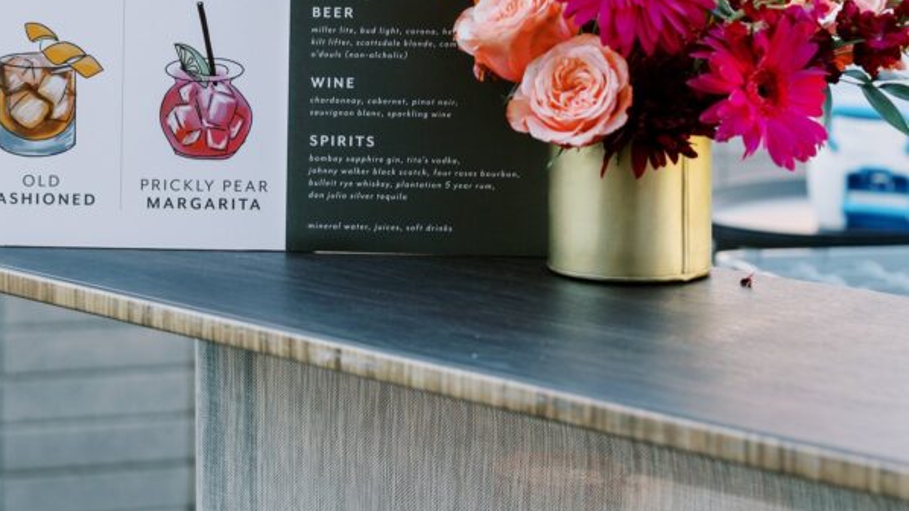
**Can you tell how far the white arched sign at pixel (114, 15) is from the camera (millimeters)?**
The depth is 2045 mm.

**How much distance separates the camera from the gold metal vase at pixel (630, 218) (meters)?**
The gold metal vase at pixel (630, 218) sits about 1.919 m away.

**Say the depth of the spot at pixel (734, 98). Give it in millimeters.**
Depth: 1804 mm.

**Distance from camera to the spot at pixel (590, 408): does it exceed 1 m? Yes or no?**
yes

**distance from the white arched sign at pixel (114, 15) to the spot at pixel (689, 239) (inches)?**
Straight line: 18.5 in.

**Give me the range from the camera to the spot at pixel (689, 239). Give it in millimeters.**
Maybe 1945 mm.

